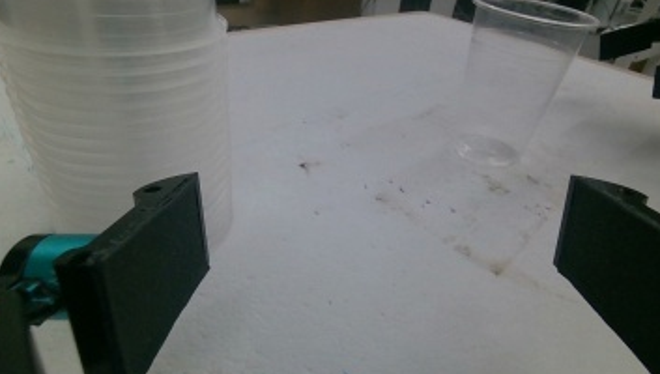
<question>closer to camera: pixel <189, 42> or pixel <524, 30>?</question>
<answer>pixel <189, 42></answer>
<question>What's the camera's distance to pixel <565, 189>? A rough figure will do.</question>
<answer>10 in</answer>
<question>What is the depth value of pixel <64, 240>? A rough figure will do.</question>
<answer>3 in</answer>
